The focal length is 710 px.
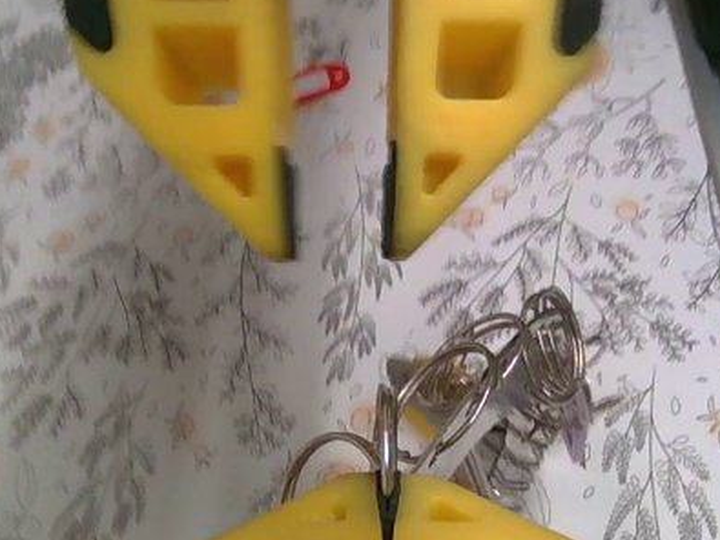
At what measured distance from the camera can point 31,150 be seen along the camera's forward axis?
0.400 m

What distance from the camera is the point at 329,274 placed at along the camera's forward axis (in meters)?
0.312

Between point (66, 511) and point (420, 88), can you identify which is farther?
point (66, 511)

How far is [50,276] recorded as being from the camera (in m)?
0.347

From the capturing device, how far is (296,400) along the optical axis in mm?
283

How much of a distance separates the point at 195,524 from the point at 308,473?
0.149 ft

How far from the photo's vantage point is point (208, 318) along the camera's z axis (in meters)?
0.313

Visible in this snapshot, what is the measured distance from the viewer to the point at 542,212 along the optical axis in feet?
1.004

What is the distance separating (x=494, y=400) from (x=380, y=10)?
0.821ft

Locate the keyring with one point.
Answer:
(385, 433)

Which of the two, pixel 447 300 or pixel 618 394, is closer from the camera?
pixel 618 394

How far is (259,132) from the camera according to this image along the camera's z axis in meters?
0.092

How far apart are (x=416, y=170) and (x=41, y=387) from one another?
0.270 m

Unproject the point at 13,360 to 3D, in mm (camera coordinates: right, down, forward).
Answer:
(-157, 41, 324)

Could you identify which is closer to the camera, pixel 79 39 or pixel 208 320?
pixel 79 39

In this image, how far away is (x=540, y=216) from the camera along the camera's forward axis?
0.305 m

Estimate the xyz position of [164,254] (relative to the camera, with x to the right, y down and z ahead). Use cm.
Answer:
(-9.2, -0.7, 33.8)

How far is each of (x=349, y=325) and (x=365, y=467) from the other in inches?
2.38
